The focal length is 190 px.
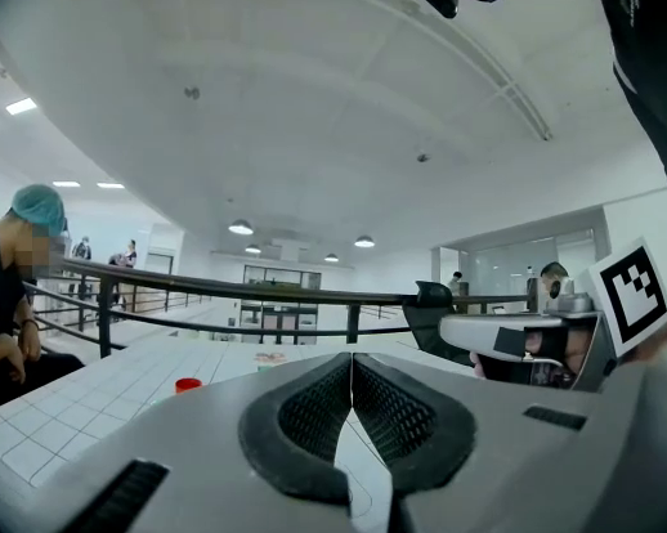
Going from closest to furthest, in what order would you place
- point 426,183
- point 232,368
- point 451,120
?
point 232,368 < point 451,120 < point 426,183

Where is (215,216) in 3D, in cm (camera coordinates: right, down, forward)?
(-360.3, -147.7, 541.2)

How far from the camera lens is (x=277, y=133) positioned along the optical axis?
2865 millimetres

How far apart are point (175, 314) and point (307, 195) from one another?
4.335m

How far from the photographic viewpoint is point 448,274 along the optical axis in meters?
4.760

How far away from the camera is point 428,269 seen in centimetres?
467.4

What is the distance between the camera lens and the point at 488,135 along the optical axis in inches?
91.27

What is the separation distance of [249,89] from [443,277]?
18.467ft

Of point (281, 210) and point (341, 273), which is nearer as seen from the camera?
point (281, 210)

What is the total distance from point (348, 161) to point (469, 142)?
2.270 meters

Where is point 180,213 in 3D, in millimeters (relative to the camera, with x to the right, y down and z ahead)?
(-3451, -1163, 3739)

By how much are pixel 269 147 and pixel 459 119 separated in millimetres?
3249

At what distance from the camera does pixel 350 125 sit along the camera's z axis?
266.6cm

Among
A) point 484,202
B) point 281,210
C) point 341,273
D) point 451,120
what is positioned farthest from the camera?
point 341,273

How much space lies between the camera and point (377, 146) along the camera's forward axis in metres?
3.026

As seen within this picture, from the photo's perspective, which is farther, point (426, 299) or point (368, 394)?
point (426, 299)

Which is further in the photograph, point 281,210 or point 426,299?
point 281,210

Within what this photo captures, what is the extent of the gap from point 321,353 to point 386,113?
3154 millimetres

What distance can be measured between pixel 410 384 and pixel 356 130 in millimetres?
3534

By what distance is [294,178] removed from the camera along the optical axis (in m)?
4.051

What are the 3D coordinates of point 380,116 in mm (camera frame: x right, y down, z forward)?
(670, -2253, 2411)

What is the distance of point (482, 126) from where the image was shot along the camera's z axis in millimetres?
2187

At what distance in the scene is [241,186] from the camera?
4216mm
